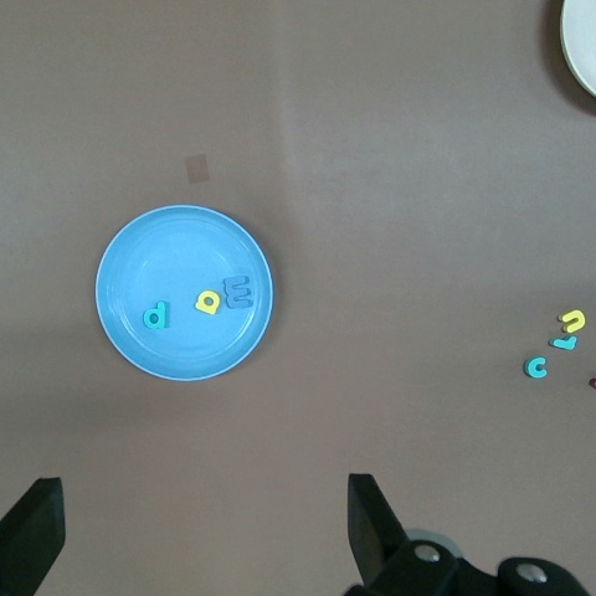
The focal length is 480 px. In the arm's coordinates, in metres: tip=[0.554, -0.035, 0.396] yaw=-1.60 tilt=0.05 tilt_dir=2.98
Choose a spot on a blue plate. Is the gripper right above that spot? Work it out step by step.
Blue plate: at (183, 276)
Spot straight below the gripper: (232, 308)
Offset right in the picture ≈ -0.056 m
Offset up in the picture ≈ 0.038 m
Picture right, in the arm's axes = (cos(yaw), sin(yaw)) = (cos(-1.60), sin(-1.60)) = (-0.029, -1.000)
Picture up, in the arm's axes = (-sin(yaw), cos(yaw)) = (1.000, -0.029)
Move = offset right · picture right + offset up · picture up = -0.056 · (-0.029, -1.000) + 0.038 · (1.000, -0.029) = (0.040, 0.055) m
New position = tip + move = (0.554, -0.035) + (0.040, 0.055) = (0.594, 0.020) m
Distance to move = √(0.040² + 0.055²) = 0.068 m
Lined up (within 0.02 m)? 0.068 ≥ 0.02, so no
